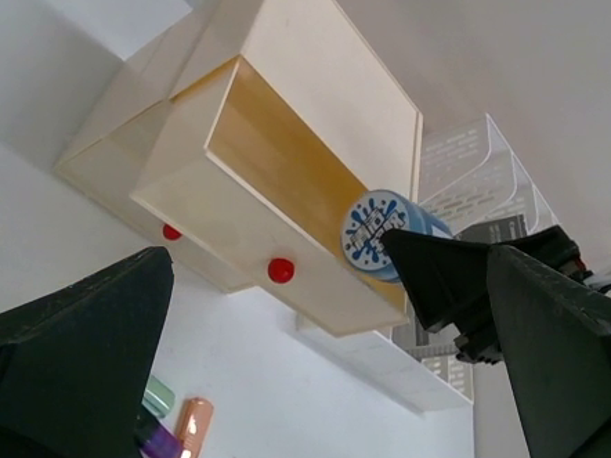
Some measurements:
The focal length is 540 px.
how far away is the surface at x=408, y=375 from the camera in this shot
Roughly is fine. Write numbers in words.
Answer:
Seventy-seven centimetres
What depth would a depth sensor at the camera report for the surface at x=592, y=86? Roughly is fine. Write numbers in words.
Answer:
Seventy-two centimetres
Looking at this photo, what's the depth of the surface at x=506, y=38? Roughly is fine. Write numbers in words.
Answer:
Sixty-nine centimetres
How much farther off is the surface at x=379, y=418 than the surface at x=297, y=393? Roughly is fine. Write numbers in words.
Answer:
Twelve centimetres
